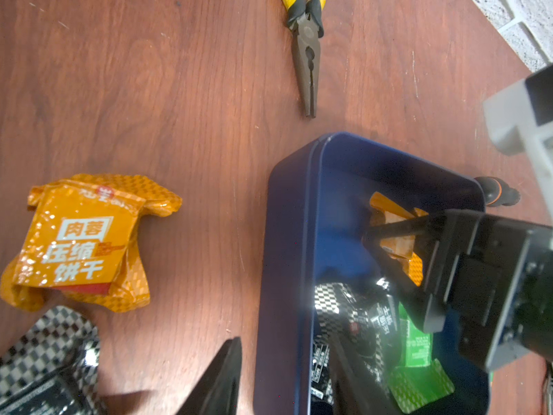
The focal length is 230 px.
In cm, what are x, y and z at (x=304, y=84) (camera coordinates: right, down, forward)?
(2.3, -9.2, 18.8)

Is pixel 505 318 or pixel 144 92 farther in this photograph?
pixel 144 92

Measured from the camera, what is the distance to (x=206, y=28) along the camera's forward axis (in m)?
0.16

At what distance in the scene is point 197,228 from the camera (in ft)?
0.49

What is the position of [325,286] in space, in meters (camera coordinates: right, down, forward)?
(0.037, 0.057, 0.175)

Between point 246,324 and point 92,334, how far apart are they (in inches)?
3.21

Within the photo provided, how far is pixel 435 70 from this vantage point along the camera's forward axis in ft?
0.97

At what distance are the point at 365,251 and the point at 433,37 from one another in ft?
0.96

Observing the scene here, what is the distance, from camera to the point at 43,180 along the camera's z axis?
0.12 meters

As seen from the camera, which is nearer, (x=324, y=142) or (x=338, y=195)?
(x=324, y=142)

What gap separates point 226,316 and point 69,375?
75 millimetres

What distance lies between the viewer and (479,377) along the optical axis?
0.18 metres

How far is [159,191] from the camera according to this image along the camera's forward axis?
5.19 inches

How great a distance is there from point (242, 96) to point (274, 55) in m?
0.05

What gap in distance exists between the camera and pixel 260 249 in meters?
0.17

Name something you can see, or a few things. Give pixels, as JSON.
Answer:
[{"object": "orange packet", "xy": [389, 216]}]

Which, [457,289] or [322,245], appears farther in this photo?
[322,245]

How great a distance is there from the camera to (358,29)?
0.769 feet
